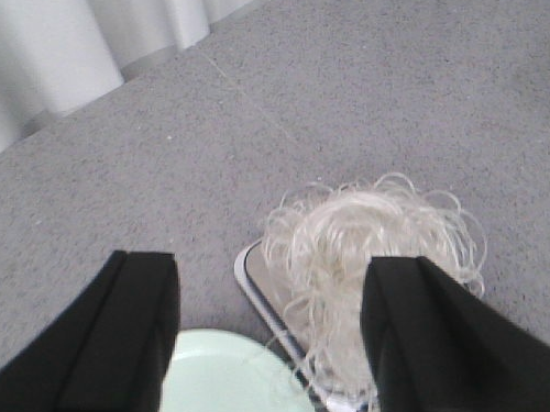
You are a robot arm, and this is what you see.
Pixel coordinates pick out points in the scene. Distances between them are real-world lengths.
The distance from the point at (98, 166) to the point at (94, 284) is 478 mm.
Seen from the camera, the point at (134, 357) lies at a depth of 81 mm.
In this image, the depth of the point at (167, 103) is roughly 590 mm.
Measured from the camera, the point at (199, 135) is 565 mm away.
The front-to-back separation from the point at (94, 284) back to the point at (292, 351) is 316 mm.
